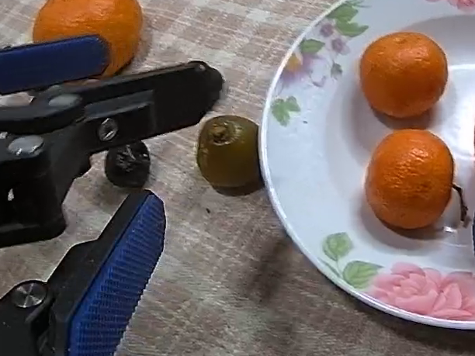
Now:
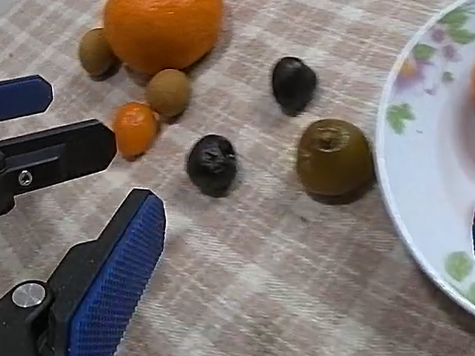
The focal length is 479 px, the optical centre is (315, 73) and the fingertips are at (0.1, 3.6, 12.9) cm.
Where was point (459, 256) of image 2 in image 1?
[338, 237]
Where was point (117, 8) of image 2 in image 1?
[42, 26]
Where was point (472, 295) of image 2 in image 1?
[348, 274]
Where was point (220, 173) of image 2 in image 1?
[131, 172]
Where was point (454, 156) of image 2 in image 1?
[343, 143]
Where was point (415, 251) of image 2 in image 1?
[293, 234]
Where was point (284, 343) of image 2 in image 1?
[191, 325]
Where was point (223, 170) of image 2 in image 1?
[135, 169]
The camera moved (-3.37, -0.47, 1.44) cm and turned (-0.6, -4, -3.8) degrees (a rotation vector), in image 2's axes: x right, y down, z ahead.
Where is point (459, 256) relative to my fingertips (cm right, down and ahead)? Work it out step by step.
Same point in image 1: (338, 237)
Lens distortion: too large to triangulate
Estimated depth ~ 15.1 cm
Right of the camera ~ 5.0 cm
Down from the camera ~ 6.3 cm
Offset = (right, down, depth) - fingertips = (5.0, 6.3, 15.1) - (0.1, 3.6, 12.9) = (4.9, 2.7, 2.2) cm
Is that point where the fingertips would close? no
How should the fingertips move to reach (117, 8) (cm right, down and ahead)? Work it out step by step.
Same point in image 1: (42, 26)
Lens distortion: too large to triangulate
Estimated depth ~ 25.2 cm
Right of the camera ~ -11.2 cm
Down from the camera ~ -3.6 cm
Offset = (right, down, depth) - fingertips = (-11.2, -3.6, 25.2) - (0.1, 3.6, 12.9) = (-11.3, -7.2, 12.3) cm
Is that point where the fingertips would close? no
